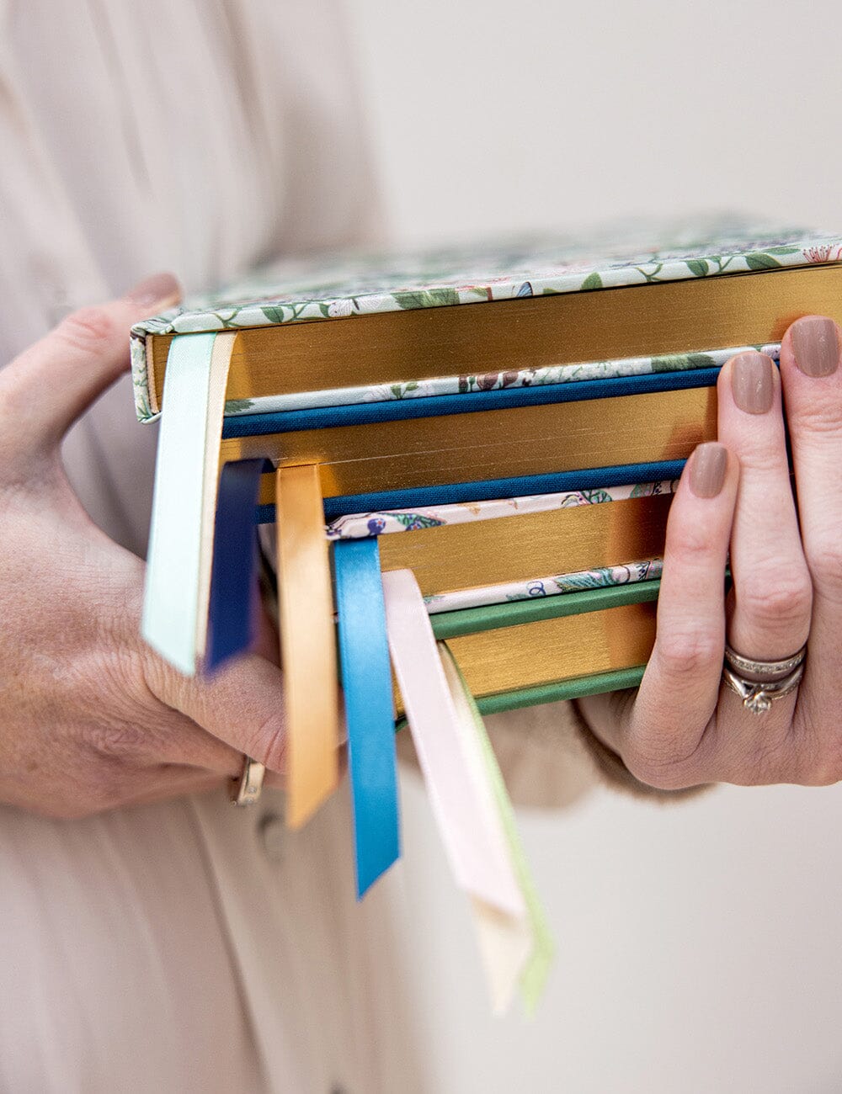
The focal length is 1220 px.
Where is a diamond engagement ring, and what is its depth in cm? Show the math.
Position in the image: (766, 681)
Edges: (724, 681), (802, 674)
Span in pixels = sqrt((802 - 724)^2 + (681 - 674)^2) = 78 px
Real span: about 2.1 cm
Distance from the camera = focal length * real span / span in pixels = 1220 * 2.1 / 78 = 32.8 cm
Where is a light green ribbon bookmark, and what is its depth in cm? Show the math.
Position in the image: (517, 852)
Edges: (444, 642), (533, 1010)
Span in pixels = sqrt((533 - 444)^2 + (1010 - 642)^2) = 379 px
Real span: about 7.7 cm
Distance from the camera = focal length * real span / span in pixels = 1220 * 7.7 / 379 = 24.8 cm
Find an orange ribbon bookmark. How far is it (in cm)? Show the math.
Position in the image: (308, 641)
Edges: (298, 467), (311, 815)
Span in pixels = sqrt((311 - 298)^2 + (815 - 467)^2) = 348 px
Real span: about 7.6 cm
Distance from the camera = focal length * real span / span in pixels = 1220 * 7.6 / 348 = 26.6 cm
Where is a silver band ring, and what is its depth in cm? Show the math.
Position in the image: (764, 666)
Edges: (725, 661), (799, 664)
Span in pixels = sqrt((799 - 725)^2 + (664 - 661)^2) = 74 px
Real span: about 2.0 cm
Distance from the camera = focal length * real span / span in pixels = 1220 * 2.0 / 74 = 33.0 cm
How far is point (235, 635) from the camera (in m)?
0.267
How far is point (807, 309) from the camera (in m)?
0.303
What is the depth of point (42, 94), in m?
0.396
